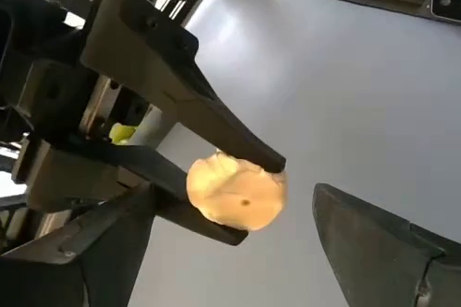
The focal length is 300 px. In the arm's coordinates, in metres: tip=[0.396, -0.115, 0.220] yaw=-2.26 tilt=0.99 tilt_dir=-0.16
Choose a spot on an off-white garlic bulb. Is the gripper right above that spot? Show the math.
Off-white garlic bulb: at (236, 190)
Going straight down, the gripper lands at: (236, 194)
Offset right in the picture ~ 0.009 m
Offset up in the picture ~ -0.004 m
Picture right, in the arm's axes = (cos(yaw), sin(yaw)) = (cos(-2.26), sin(-2.26)) = (-0.636, -0.772)
Picture up, in the arm's axes = (-sin(yaw), cos(yaw)) = (0.772, -0.636)
Move = offset right * picture right + offset up * picture up = 0.009 * (-0.636, -0.772) + (-0.004) * (0.772, -0.636) = (-0.009, -0.004) m
Target = tip + move = (0.396, -0.115) + (-0.009, -0.004) = (0.387, -0.119) m
Distance to move = sqrt((-0.009)**2 + (-0.004)**2) = 0.010 m
Lined up (within 0.02 m)? 0.010 < 0.02, so yes
